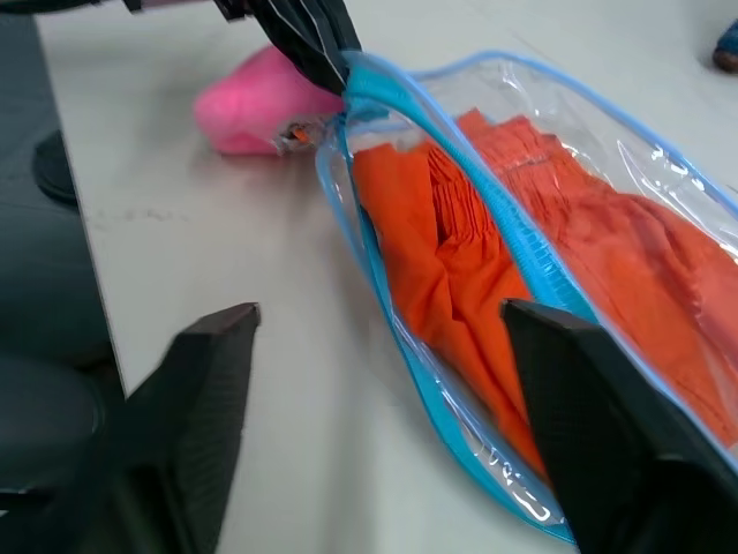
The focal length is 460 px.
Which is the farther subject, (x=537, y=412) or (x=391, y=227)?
(x=391, y=227)

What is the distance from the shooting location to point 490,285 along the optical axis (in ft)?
0.668

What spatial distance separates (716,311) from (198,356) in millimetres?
250

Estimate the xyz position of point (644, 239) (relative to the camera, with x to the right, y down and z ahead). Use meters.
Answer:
(0.149, -0.020, 0.239)

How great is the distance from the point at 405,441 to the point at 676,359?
13.3cm

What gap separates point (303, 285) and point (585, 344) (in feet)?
0.578

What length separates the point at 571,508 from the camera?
0.072 metres

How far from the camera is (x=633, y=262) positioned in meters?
0.233

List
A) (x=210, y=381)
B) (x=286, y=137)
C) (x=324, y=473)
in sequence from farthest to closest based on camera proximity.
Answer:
1. (x=286, y=137)
2. (x=324, y=473)
3. (x=210, y=381)

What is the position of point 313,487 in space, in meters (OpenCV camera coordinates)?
(-0.020, 0.082, 0.176)

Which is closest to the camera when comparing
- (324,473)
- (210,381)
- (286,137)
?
(210,381)

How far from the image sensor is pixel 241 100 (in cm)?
23.5

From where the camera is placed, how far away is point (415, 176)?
0.725ft

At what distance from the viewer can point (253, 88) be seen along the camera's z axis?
0.232 metres

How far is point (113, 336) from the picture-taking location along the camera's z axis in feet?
0.692

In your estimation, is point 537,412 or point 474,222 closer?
point 537,412

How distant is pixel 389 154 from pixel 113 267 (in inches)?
5.99

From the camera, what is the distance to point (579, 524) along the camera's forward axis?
0.070 meters

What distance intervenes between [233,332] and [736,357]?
0.783 ft

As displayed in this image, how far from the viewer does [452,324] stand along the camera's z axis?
0.194 meters

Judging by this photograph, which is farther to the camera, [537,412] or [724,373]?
[724,373]

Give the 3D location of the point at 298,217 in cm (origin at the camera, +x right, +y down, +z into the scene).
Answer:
(-3.7, -3.4, 26.2)
